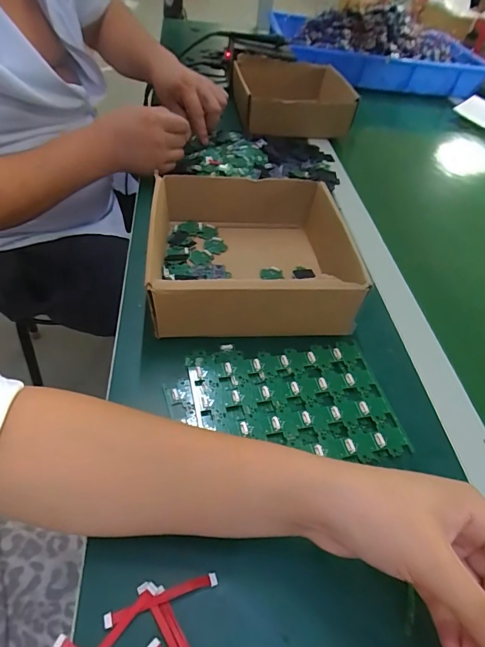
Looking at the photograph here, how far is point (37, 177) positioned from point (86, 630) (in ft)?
1.642

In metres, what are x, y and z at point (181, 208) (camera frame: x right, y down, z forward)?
(-0.078, -0.146, 0.508)

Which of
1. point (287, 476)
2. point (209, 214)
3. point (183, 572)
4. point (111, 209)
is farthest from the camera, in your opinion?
point (111, 209)

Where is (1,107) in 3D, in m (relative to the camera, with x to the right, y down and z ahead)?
(-0.342, -0.307, 0.564)

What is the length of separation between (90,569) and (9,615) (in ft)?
0.459

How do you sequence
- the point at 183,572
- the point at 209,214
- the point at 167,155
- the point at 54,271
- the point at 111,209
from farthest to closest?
the point at 111,209, the point at 54,271, the point at 167,155, the point at 209,214, the point at 183,572

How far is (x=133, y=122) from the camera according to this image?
20.83 inches

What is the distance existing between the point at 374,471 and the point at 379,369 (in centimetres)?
18.3

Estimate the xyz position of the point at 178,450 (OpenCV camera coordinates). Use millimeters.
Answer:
(-40, 80, 250)

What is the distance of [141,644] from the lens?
237 mm

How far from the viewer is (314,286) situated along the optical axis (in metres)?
0.364

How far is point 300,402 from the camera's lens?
0.360 meters

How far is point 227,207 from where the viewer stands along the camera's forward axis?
1.676 ft

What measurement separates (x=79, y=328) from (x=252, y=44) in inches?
26.21

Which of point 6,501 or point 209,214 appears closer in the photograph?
point 6,501

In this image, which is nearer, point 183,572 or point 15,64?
point 183,572

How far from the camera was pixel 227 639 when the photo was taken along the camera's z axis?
245mm

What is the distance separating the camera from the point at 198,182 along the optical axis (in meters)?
0.482

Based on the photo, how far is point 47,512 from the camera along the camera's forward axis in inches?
9.89

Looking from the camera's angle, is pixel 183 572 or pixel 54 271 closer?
pixel 183 572

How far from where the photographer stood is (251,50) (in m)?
0.786

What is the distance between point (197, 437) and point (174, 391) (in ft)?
0.343

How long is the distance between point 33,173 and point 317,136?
490 mm
